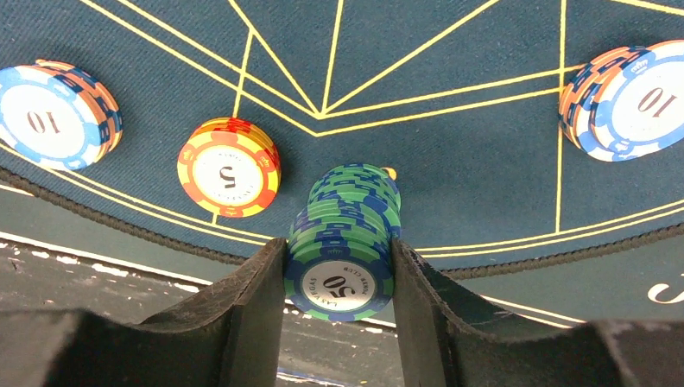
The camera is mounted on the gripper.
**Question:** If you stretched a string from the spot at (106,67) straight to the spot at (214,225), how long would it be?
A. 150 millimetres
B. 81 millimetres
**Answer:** B

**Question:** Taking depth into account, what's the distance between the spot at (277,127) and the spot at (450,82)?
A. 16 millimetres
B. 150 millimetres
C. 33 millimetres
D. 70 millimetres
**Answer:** D

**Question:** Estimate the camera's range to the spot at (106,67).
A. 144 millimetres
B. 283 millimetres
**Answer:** A

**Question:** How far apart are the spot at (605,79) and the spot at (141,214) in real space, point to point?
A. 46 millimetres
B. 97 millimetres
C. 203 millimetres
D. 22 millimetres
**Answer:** C

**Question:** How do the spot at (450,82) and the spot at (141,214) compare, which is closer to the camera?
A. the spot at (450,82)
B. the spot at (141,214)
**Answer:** A

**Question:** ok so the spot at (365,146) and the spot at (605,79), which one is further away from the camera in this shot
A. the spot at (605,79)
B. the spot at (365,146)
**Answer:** B

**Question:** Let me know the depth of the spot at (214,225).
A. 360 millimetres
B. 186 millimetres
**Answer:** B

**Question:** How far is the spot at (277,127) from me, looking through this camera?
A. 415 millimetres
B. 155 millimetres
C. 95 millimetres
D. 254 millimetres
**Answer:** B

